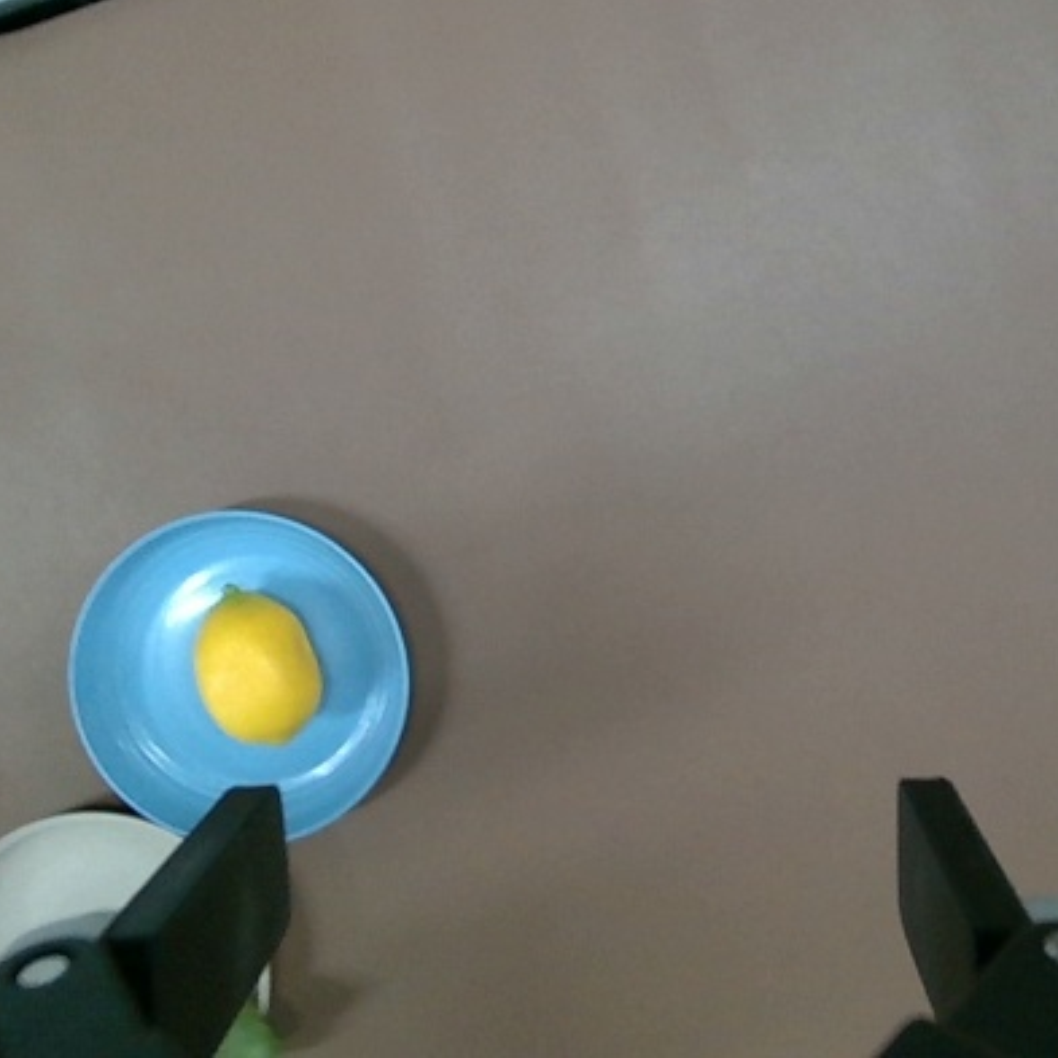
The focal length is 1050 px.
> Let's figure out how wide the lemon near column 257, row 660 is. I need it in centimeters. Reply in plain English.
I'd say 6.5 cm.
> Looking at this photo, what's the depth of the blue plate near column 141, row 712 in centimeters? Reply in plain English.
Around 61.8 cm.
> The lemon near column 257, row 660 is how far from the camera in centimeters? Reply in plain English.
Roughly 56.3 cm.
